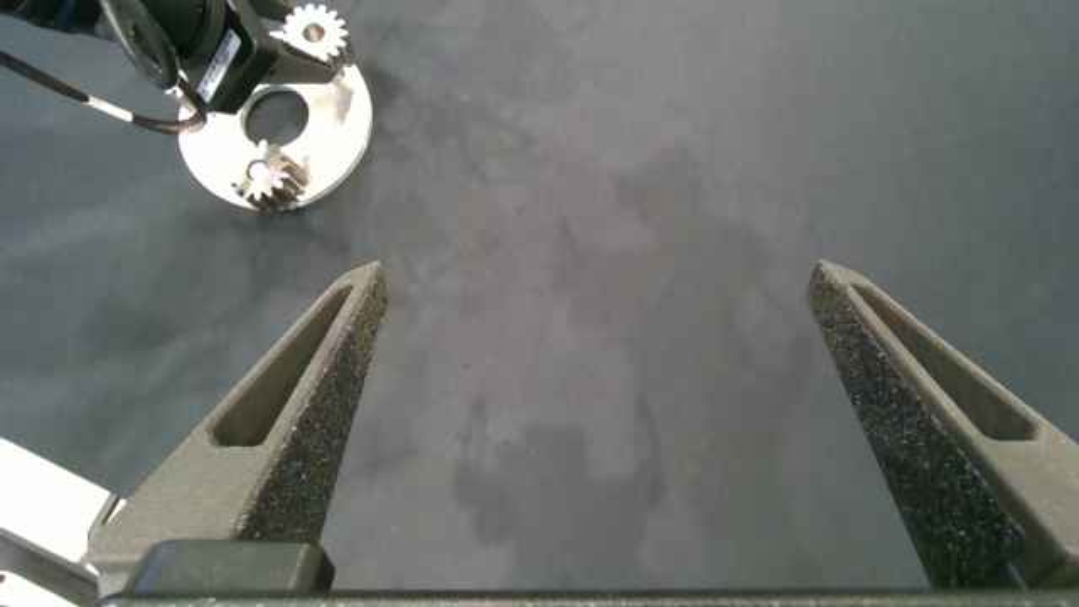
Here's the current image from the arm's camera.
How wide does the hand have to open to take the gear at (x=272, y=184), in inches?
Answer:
around 1.4in
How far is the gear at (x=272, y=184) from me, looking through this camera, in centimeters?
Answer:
around 35.9cm
